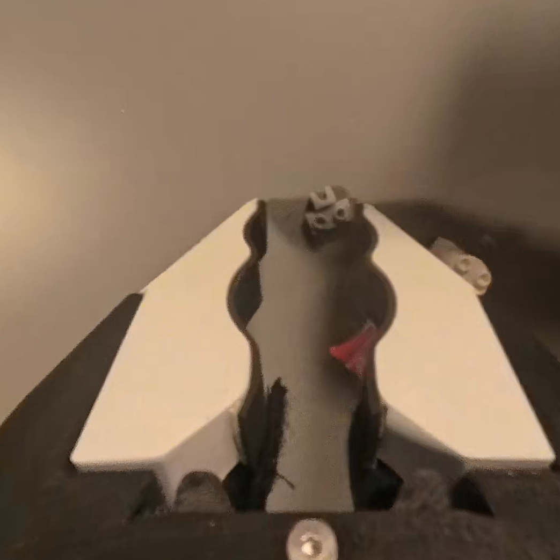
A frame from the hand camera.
Input: Find the distance between the spot at column 211, row 72 and the camera. Roughly is fine.
Output: 15 centimeters.
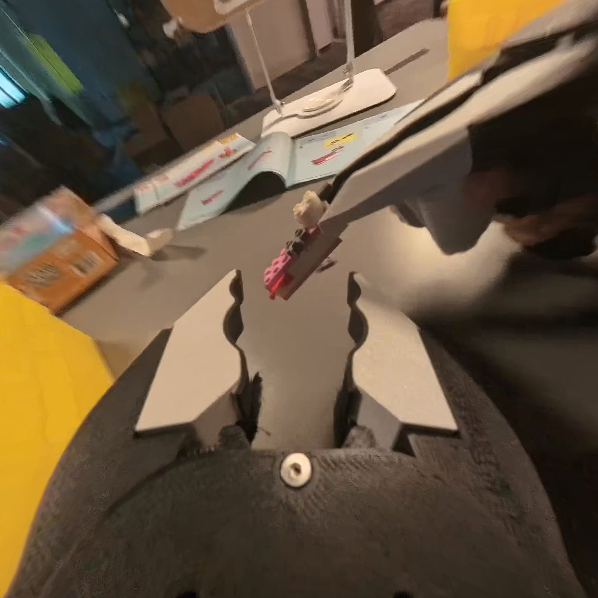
Input: Find the distance between the spot at column 301, row 19 and the camera. Roughly is fine.
Output: 308 centimeters.
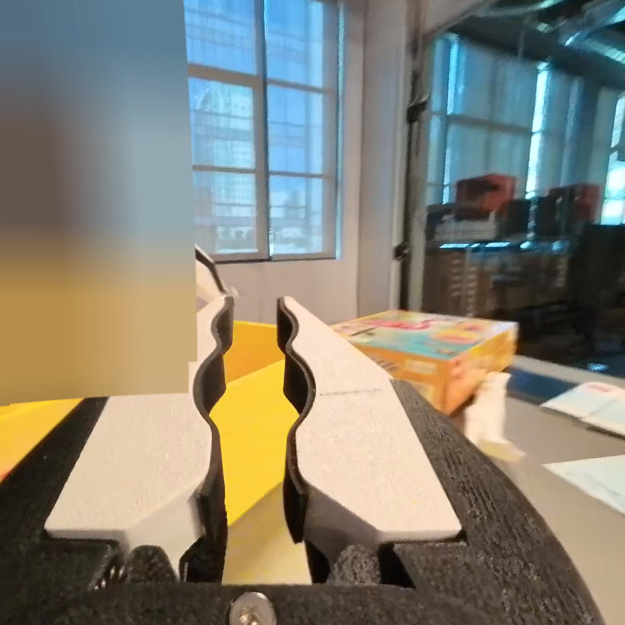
Input: Find the distance between the spot at column 41, row 564 and the camera. Roughly is fine.
Output: 5 centimeters.
